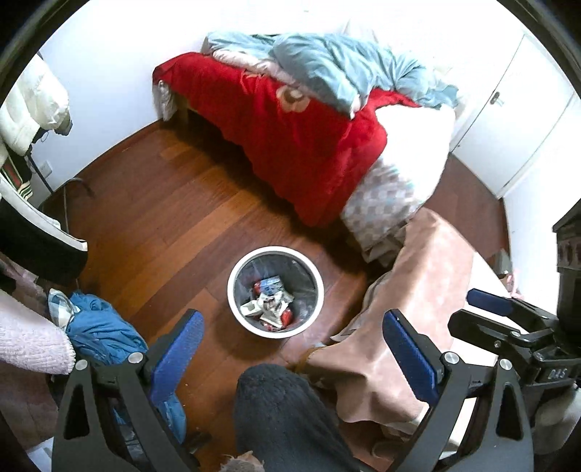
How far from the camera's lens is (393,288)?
0.527m

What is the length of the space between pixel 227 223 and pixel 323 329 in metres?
0.596

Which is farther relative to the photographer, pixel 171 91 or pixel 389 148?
pixel 171 91

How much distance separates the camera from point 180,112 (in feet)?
3.884

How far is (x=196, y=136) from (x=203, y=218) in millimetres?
662

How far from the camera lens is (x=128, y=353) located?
0.471m

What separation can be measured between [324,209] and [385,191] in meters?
0.246

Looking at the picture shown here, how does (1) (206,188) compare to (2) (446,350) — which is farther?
(1) (206,188)

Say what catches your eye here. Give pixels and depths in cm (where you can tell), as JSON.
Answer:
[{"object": "red blanket", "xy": [291, 138], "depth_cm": 72.3}, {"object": "blue garment", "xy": [98, 330]}, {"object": "white round trash bin", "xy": [235, 287], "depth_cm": 55.8}]

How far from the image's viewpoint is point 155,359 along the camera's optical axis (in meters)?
0.067

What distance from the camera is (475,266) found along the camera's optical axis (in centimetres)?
53.6

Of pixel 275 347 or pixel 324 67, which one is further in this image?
pixel 275 347

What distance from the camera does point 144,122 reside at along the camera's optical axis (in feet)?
3.534

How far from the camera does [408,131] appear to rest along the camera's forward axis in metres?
0.774

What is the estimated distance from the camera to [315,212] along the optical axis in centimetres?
85.1

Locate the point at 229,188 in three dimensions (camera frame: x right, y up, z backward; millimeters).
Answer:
(-309, 283, -1033)

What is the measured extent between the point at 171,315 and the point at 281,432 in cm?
63.5

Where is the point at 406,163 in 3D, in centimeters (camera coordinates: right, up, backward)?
(35.6, 26.1, -59.9)
